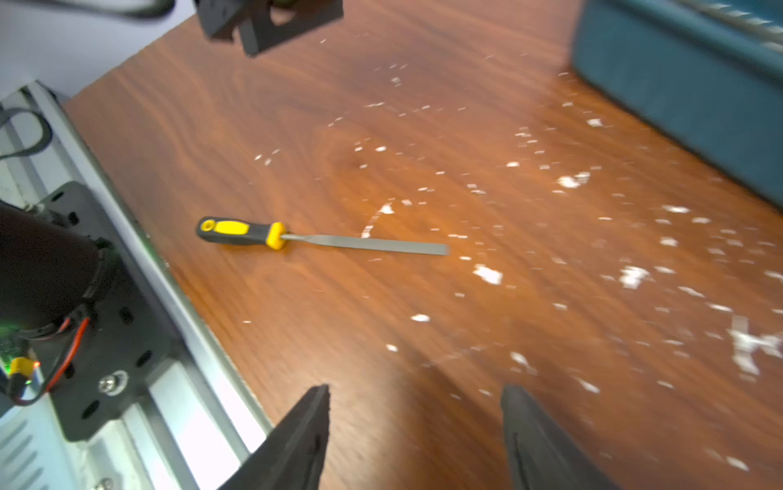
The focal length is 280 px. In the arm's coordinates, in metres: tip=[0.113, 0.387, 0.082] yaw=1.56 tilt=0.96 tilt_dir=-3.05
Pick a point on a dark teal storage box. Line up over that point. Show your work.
Dark teal storage box: at (678, 84)
Where the gripper would land: (414, 402)
Offset right in the image ≈ 0.169 m
Offset up in the image ≈ 0.163 m
Image right, in the arm's axes = (cos(yaw), sin(yaw)) = (cos(1.56), sin(1.56)) = (0.011, 1.000)
Image up, in the arm's axes = (-sin(yaw), cos(yaw)) = (-1.000, 0.011)
Move = offset right * image right + offset up * image up = 0.169 * (0.011, 1.000) + 0.163 * (-1.000, 0.011) = (-0.161, 0.171) m
New position = tip + move = (0.113, 0.387) + (-0.161, 0.171) = (-0.048, 0.558) m
Length of the move = sqrt((-0.161)^2 + 0.171^2) = 0.235 m
Lined up to begin with (within 0.02 m)? 0.235 >= 0.02, so no
